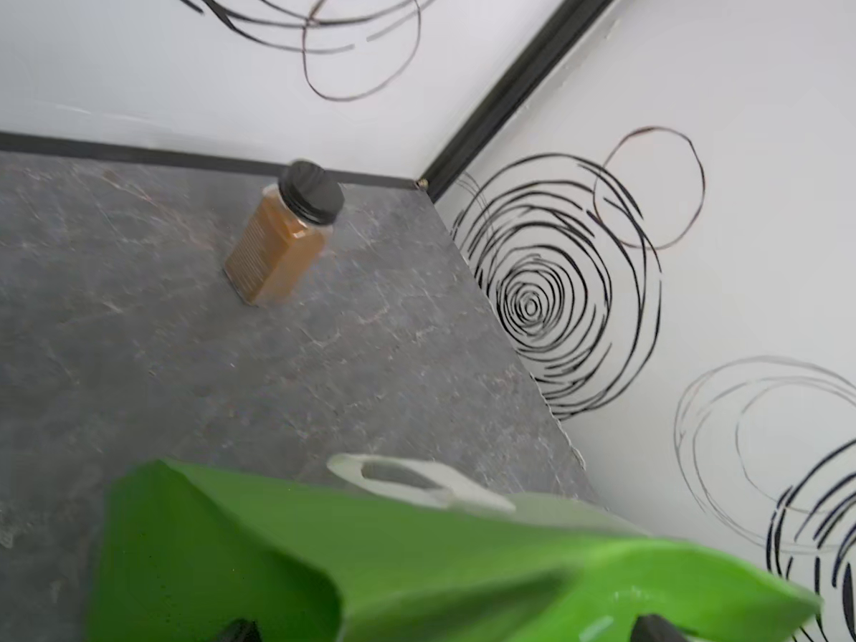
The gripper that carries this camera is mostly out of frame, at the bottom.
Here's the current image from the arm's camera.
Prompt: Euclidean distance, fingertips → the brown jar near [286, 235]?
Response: About 0.286 meters straight-line.

